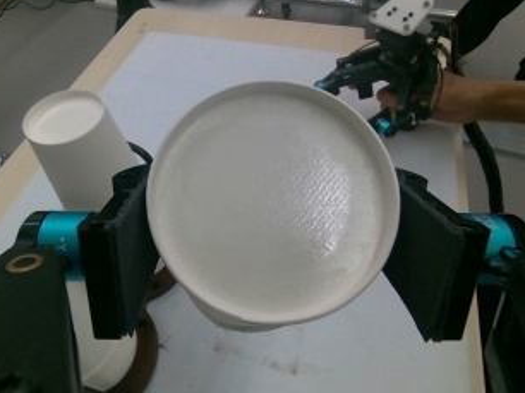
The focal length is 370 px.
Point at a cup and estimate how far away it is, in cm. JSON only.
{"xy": [78, 143], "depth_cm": 23.2}
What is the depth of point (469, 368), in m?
0.31
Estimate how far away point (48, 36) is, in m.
1.90
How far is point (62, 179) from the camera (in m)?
0.25
